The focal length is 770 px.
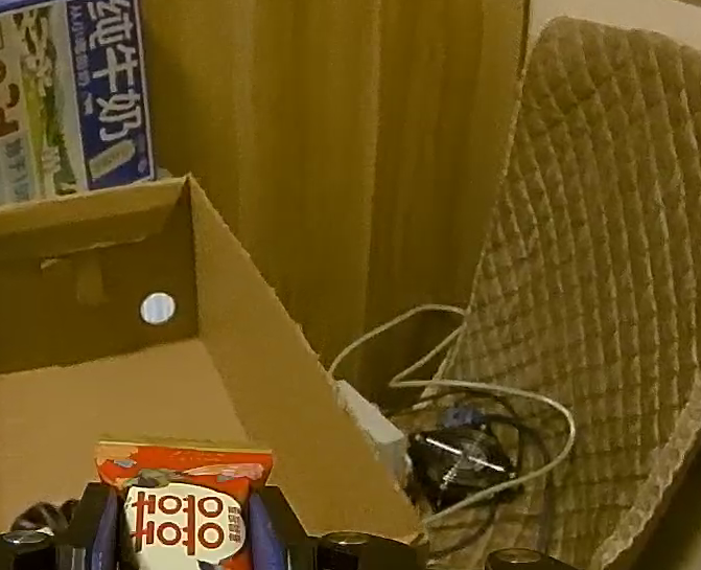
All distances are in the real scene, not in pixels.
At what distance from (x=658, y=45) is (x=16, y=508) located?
662 mm

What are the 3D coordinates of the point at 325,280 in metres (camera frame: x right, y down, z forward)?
(-0.032, -0.005, 1.025)

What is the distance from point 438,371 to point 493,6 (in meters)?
0.479

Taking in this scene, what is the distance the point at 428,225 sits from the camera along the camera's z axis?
1050mm

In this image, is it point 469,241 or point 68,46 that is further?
point 469,241

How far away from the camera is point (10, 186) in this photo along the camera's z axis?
2.189ft

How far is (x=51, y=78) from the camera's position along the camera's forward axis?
2.193ft

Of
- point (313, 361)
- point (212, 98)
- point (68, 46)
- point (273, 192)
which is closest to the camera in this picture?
point (313, 361)

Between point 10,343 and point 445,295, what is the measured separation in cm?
71.2

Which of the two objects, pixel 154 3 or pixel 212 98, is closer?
pixel 154 3

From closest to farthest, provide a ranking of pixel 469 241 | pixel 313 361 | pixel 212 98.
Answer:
pixel 313 361, pixel 212 98, pixel 469 241

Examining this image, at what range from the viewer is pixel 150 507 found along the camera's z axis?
0.435 feet

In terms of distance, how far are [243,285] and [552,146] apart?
524mm

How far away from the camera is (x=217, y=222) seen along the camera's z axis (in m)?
0.462

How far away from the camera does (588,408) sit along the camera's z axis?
0.785m

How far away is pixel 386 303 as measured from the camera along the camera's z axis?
108.3cm

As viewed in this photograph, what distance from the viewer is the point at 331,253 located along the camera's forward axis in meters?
1.010

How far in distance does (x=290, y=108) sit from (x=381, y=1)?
16.6 cm

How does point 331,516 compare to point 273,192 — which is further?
point 273,192

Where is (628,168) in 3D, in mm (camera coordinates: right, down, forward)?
(275, -112, 731)

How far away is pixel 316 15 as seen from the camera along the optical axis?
0.850m

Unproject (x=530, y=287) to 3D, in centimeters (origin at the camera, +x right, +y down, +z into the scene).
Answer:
(20.8, 0.1, 89.0)

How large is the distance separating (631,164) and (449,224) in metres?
0.366
